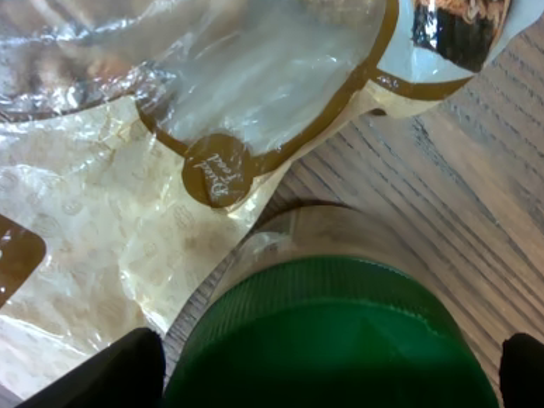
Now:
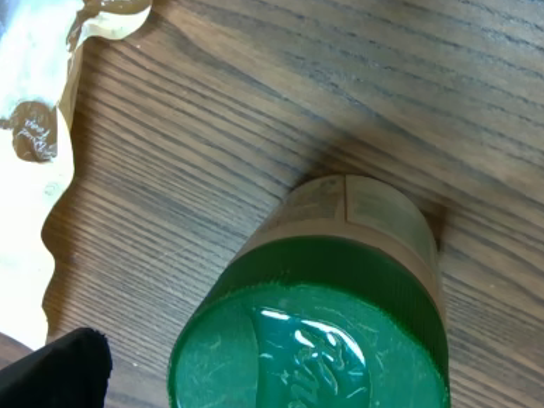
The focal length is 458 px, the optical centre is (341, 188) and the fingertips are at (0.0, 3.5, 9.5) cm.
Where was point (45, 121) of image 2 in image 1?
[237, 163]
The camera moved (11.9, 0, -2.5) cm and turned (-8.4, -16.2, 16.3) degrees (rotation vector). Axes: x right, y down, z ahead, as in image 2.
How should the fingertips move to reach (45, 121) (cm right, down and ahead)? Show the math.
Match in image 1: (237, 163)
Lens distortion: small
Corrected for the turn = (237, 163) rotated by (8.4, 16.2, -16.3) degrees = (354, 108)
Parallax in x = 354 - 45 = 309 px
Pixels from centre = 354 - 341 = 13 px
Depth = (focal length · move right - pixels from centre · move ahead) / parallax = (458 · 11.9 - 13 · (-2.5)) / 309 = (5450.2 - (-32.5)) / 309 = 5482.7 / 309 = 17.7 cm
Right of the camera ≈ -11.6 cm
Down from the camera ≈ -2.6 cm
Offset = (right, down, depth) - fingertips = (-11.6, -2.6, 17.7) - (0.0, 3.5, 9.5) = (-11.6, -6.1, 8.2) cm
If I closed now, would that point be between the fingertips? no
